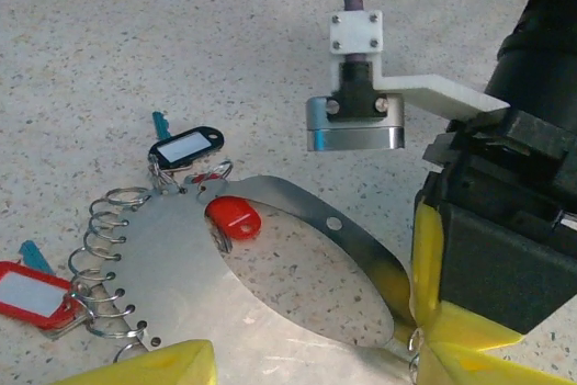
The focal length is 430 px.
Operator: Does the red tag at <21, 290> lie left or right of the jaws?
Robot: Left for the red tag at <21, 290>.
Operator: Report fingertip-to-black tag at <187, 147> range.
Robot: 0.195 metres from the fingertips.
Operator: Along the line the hand is pointing, how far ahead of the fingertips does the red tag at <21, 290> lie?
Robot: Roughly 0.080 metres.
